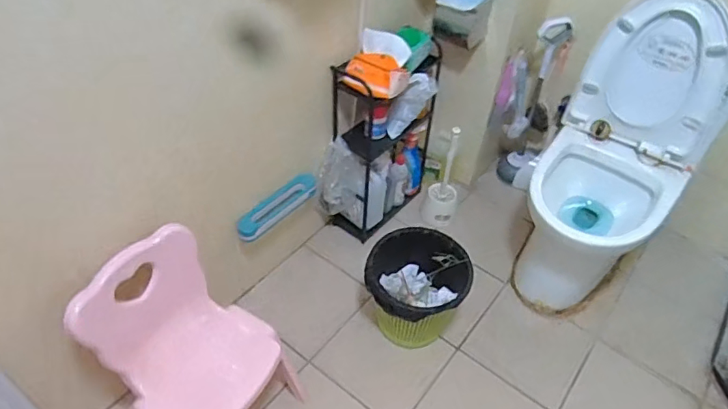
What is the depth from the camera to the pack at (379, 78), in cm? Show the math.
Edge pixels: (342, 77), (409, 77)
Real size across the view ≈ 18.6 cm
Size in the image = 409 - 342 = 67 px
Focal length ≈ 520 px
Distance = focal length * real size / size in the image = 520 * 18.6 / 67 = 144.4 cm
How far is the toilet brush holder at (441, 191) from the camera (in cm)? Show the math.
Edge pixels: (461, 129), (428, 224)
Real size across the view ≈ 34.2 cm
Size in the image = sqrt((461 - 428)^2 + (224 - 129)^2) = 101 px
Distance = focal length * real size / size in the image = 520 * 34.2 / 101 = 176.1 cm
